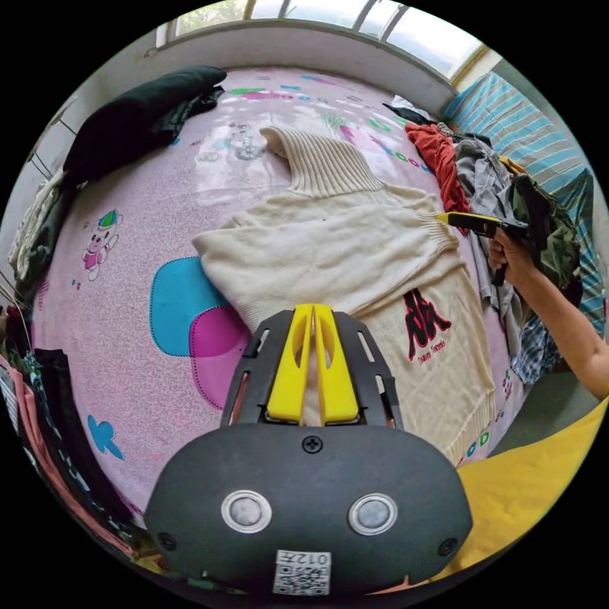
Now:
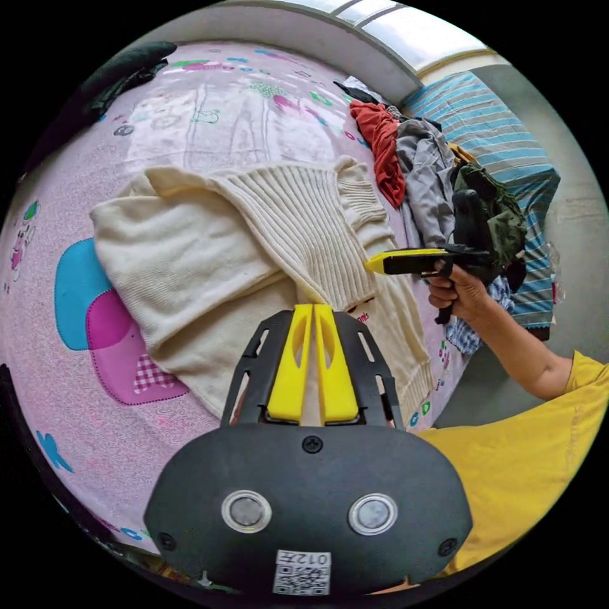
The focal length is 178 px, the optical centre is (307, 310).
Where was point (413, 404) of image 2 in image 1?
[474, 433]
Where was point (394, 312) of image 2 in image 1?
[467, 340]
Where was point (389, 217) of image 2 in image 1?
[460, 245]
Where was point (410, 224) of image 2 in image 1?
[478, 250]
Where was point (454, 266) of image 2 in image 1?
moved
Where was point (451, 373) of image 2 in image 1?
[512, 404]
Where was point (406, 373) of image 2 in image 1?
[473, 401]
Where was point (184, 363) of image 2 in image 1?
hidden
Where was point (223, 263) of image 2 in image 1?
[330, 292]
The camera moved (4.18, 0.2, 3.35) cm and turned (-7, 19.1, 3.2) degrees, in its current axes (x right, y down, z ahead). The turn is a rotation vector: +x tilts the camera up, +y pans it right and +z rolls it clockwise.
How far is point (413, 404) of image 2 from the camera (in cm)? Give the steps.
In image 1: (474, 433)
Lens distortion: too large to triangulate
Estimated depth ≈ 35.9 cm
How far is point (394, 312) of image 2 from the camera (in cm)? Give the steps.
In image 1: (467, 340)
Lens distortion: too large to triangulate
Estimated depth ≈ 33.2 cm
